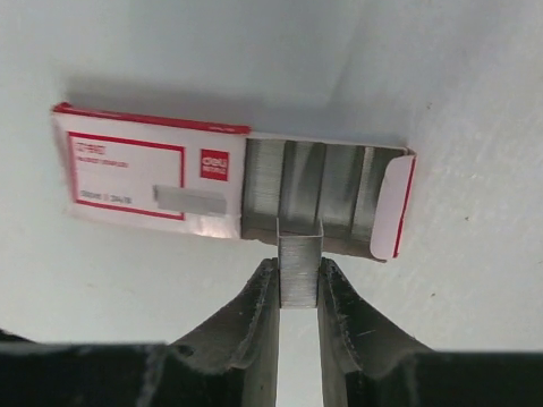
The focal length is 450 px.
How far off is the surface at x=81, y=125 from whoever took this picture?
6.1 inches
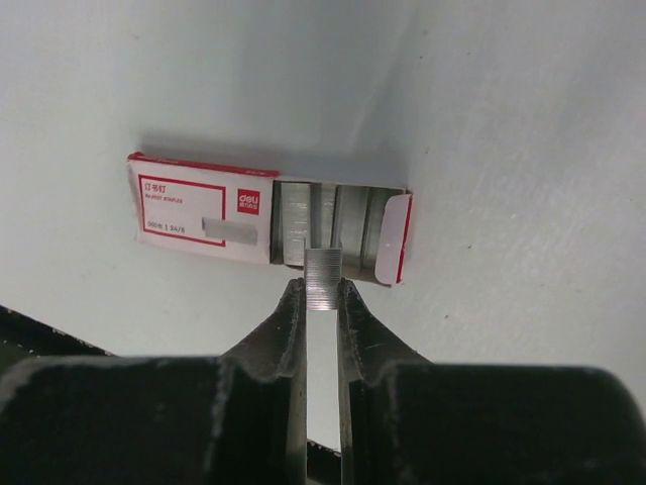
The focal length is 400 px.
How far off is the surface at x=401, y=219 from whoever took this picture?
5.9 inches
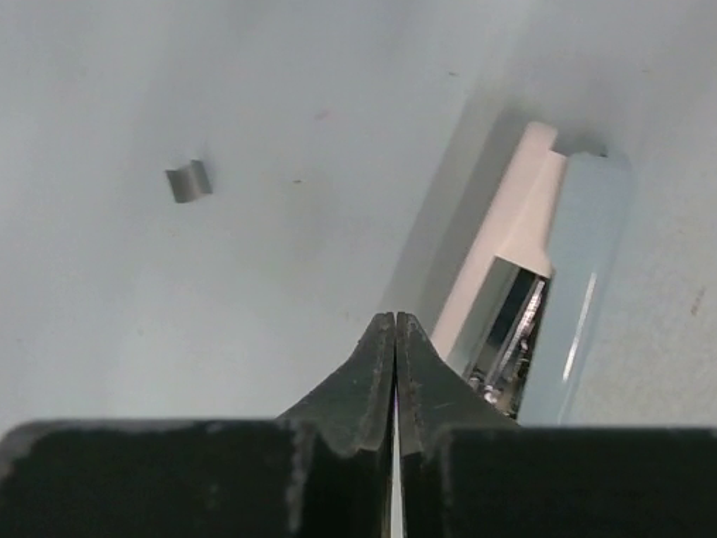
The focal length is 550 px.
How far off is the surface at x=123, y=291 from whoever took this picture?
9.8 inches
